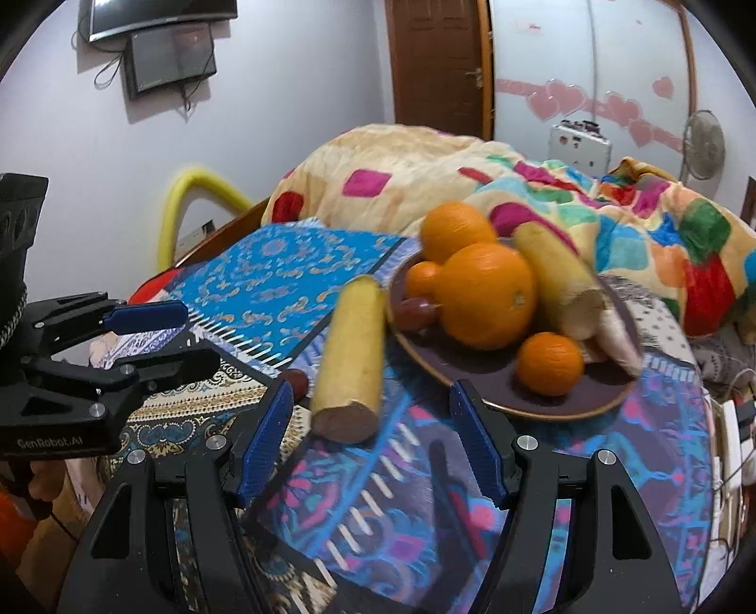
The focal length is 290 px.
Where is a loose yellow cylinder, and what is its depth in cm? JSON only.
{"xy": [352, 352], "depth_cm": 14.6}
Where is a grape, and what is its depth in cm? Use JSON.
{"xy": [411, 313], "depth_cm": 16.1}
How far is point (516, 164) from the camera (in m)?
0.724
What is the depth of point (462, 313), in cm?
14.7
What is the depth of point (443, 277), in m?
0.158
